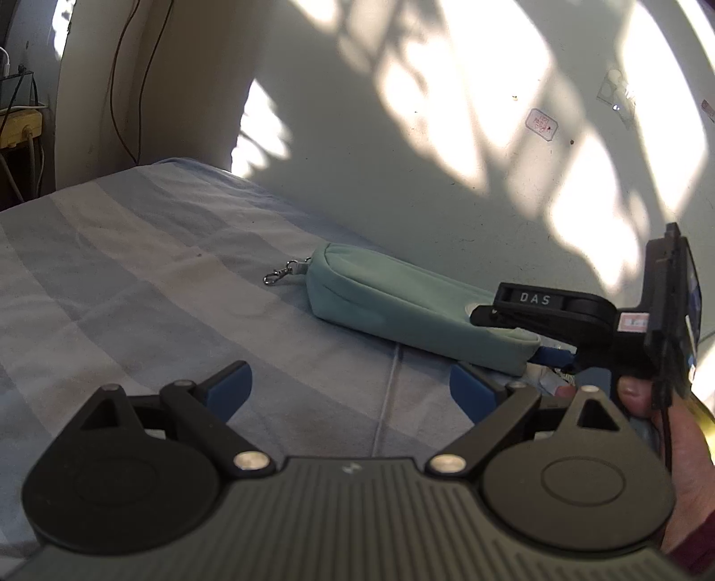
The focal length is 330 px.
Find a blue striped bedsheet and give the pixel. (x=133, y=268)
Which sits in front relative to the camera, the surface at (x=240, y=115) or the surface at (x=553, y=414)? The surface at (x=553, y=414)
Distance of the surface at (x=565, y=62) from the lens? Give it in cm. 22.9 centimetres
